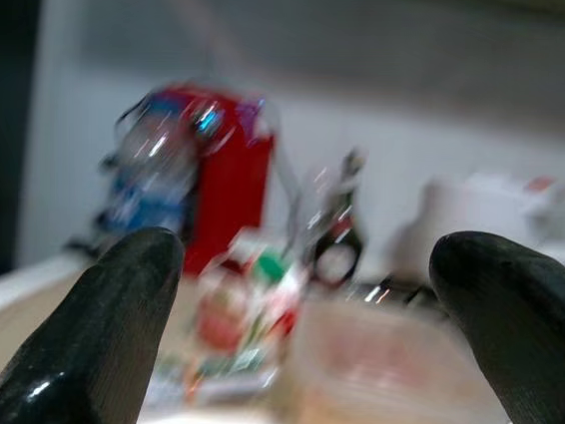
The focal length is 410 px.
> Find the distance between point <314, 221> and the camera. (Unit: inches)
Around 28.2 in.
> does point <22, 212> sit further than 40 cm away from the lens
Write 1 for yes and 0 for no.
1
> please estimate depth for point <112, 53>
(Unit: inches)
Around 32.2 in.
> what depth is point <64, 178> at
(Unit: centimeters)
Around 81.1 cm.
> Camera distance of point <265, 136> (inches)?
Around 24.3 in.
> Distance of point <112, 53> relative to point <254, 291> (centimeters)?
Around 70.5 cm.
